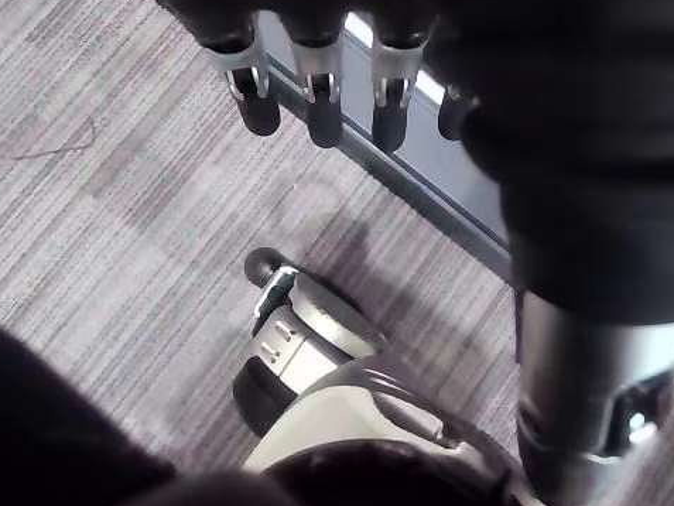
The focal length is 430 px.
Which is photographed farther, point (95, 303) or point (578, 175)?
point (95, 303)

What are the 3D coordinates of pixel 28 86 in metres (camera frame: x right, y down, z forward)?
(-0.406, -0.221, 0.602)

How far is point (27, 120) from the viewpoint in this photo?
60.1 centimetres

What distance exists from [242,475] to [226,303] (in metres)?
0.527

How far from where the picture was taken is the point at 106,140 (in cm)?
60.5

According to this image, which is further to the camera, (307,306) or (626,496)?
(626,496)

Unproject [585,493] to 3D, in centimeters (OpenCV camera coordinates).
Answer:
(6.3, 6.1, 10.5)

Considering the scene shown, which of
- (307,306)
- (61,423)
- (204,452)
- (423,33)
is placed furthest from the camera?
(204,452)

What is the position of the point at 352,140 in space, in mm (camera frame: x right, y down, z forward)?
(21, -142, 538)

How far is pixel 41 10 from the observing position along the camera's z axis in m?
0.608

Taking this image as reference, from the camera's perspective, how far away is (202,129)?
61.2 centimetres

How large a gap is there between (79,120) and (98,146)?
0.041 m

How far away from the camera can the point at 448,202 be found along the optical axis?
50.1 cm

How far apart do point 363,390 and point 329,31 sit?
0.147 meters

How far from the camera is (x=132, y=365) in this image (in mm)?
595

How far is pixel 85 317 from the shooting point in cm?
59.4

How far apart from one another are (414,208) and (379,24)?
51.8 centimetres

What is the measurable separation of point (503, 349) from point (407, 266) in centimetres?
18.8

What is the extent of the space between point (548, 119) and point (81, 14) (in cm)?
73.3

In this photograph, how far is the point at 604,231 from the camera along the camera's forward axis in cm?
6.7

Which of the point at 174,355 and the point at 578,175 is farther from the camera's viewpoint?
the point at 174,355

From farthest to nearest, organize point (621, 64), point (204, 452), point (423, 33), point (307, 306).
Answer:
point (204, 452)
point (307, 306)
point (423, 33)
point (621, 64)

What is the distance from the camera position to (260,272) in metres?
0.603
